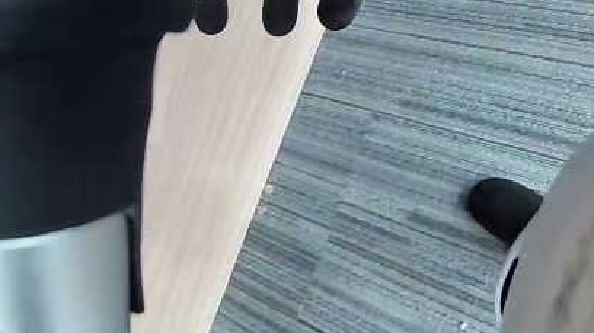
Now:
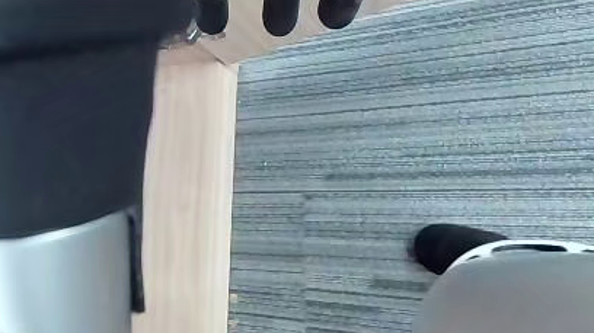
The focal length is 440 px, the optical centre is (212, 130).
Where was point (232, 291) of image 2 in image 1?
[269, 183]
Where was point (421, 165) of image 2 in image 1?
[509, 118]
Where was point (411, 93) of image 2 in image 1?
[528, 42]
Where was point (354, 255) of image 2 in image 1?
[402, 184]
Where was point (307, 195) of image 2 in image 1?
[376, 115]
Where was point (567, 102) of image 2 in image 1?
out of view
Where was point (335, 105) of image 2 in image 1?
[439, 33]
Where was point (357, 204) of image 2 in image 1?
[424, 138]
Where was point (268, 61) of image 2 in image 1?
out of view
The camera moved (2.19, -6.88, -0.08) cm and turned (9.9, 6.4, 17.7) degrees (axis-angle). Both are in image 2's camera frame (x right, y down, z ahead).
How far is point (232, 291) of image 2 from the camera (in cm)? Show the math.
Match in image 1: (269, 183)
Lens distortion: small
With the camera's turn undone = (269, 183) rotated by (-9.9, -6.4, -17.7) degrees = (247, 247)
Shift in y = 247 - 291 = -44 px
Pixels from centre = 247 - 130 = 117 px
Depth = (focal length × move down - pixels from centre × move ahead) / shift = (440 × (-6.88) - 117 × (-0.08)) / (-44) = (-3027.2 - (-9.36)) / (-44) = -3017.84 / (-44) = 68.6 cm
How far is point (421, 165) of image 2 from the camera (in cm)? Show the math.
Match in image 1: (509, 118)
Lens distortion: small
With the camera's turn undone = (509, 118) rotated by (-9.9, -6.4, -17.7) degrees = (436, 115)
Shift in y = 115 - 165 = -50 px
Pixels from centre = 115 - 130 = -15 px
Depth = (focal length × move down - pixels from centre × move ahead) / shift = (440 × (-6.88) - (-15) × (-0.08)) / (-50) = (-3027.2 - 1.2) / (-50) = -3028.4 / (-50) = 60.6 cm
